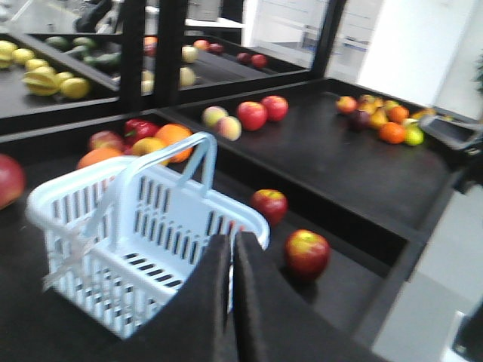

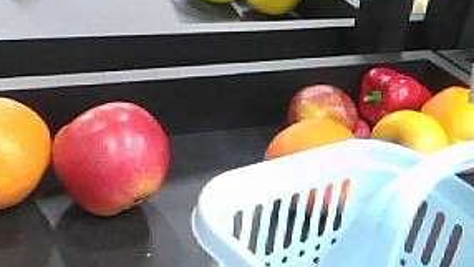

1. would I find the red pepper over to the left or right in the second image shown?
right
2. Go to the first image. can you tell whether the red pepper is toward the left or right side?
left
